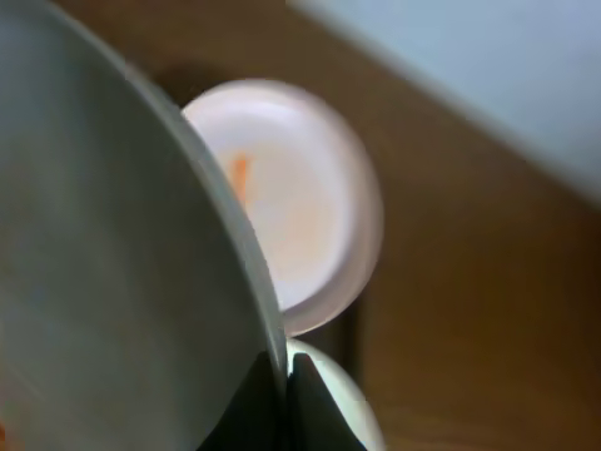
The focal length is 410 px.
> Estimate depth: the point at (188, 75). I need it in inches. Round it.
13 in
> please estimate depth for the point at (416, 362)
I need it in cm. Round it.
37 cm
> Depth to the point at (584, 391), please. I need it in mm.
508 mm
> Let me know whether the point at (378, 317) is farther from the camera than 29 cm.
Yes
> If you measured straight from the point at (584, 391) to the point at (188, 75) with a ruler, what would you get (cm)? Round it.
57 cm
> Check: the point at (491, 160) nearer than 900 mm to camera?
Yes
